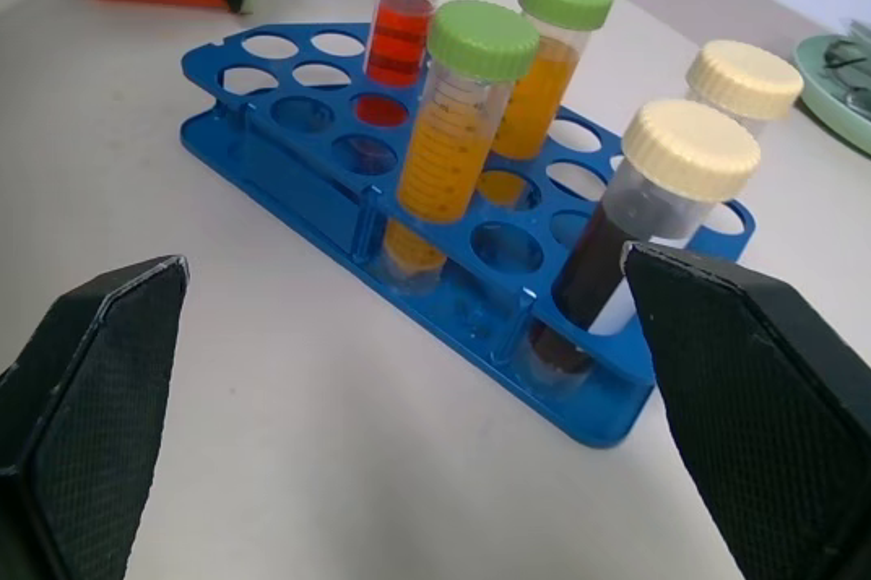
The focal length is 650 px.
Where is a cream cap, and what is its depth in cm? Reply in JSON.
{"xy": [684, 145], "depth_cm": 17.2}
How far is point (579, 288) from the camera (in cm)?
21.2
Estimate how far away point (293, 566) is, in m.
0.186
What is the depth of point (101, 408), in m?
0.068
